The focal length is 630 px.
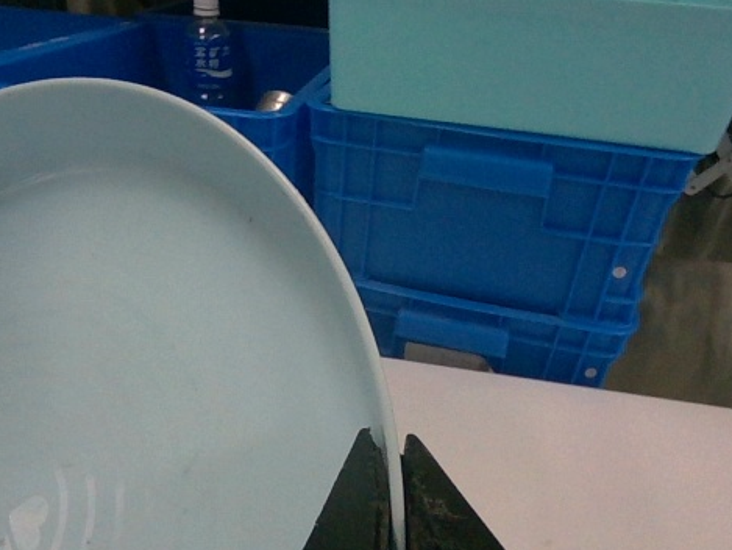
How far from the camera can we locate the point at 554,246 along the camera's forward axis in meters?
0.549

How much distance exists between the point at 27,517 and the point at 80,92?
8.8 cm

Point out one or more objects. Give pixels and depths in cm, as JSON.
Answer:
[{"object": "box", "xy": [543, 46], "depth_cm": 46.9}, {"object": "blue tray", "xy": [194, 149], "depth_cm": 11.8}]

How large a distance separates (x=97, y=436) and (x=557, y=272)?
49.0 centimetres

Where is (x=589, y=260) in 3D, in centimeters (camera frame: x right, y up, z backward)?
(19.0, 1.2, -54.9)

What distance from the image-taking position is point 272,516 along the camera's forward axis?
10.6cm

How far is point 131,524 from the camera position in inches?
4.55

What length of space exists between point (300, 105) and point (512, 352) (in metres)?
0.297

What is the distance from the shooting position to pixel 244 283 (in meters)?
0.119

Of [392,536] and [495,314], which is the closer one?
[392,536]

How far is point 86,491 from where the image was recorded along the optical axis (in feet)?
0.397

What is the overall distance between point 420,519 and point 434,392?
47.2 cm

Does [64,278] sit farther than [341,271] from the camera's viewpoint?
Yes

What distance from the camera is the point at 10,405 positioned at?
0.133m

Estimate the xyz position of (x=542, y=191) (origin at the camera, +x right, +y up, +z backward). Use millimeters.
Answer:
(139, 66, -512)

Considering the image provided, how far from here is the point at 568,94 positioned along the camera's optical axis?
48.2cm

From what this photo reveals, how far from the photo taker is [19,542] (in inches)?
4.79

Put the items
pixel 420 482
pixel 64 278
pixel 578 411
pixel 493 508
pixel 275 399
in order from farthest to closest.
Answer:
pixel 578 411, pixel 493 508, pixel 64 278, pixel 275 399, pixel 420 482
